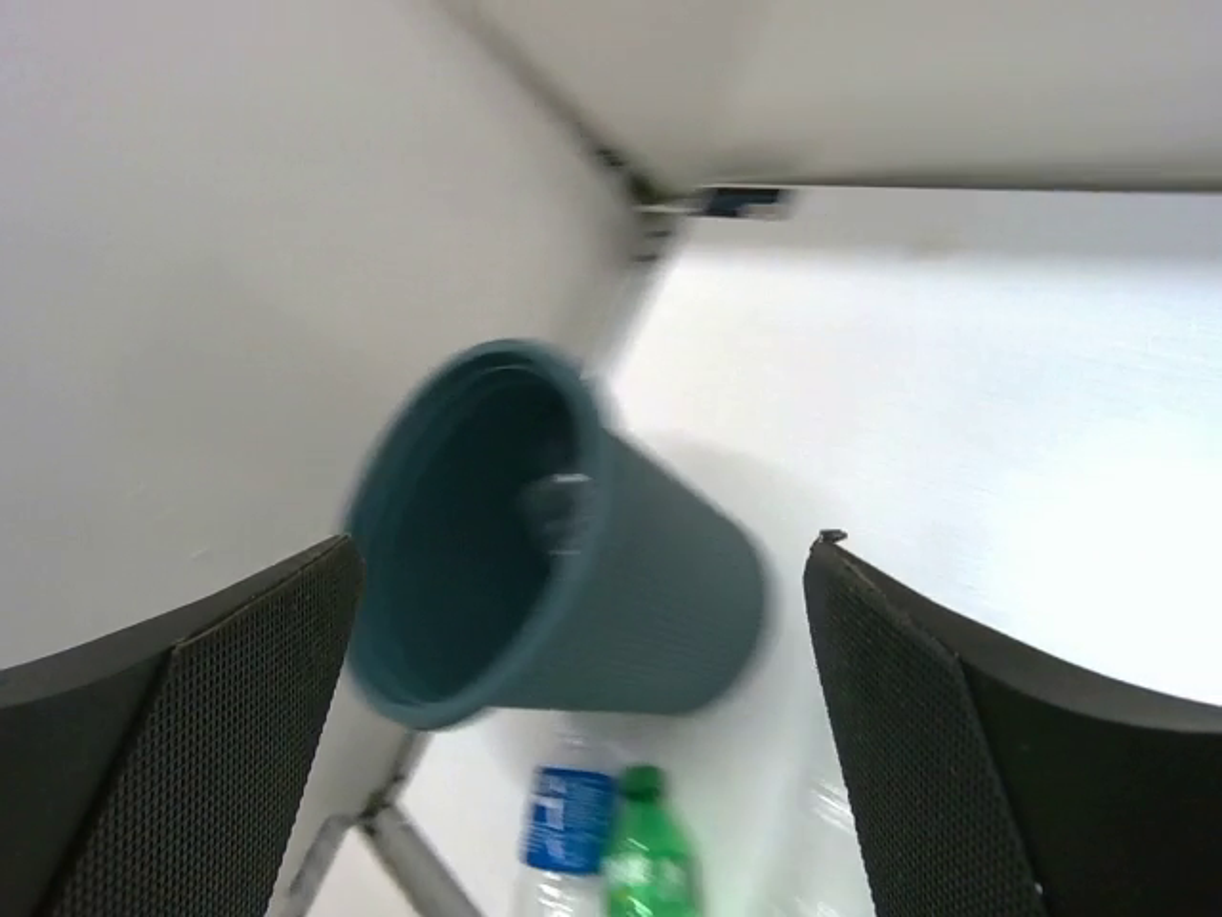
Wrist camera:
What's the distance from my viewpoint to the green bottle in inches? -> 19.4in
will need to grip the white-red-blue label, how wide is it
Report lengths in inches. -> 2.3in
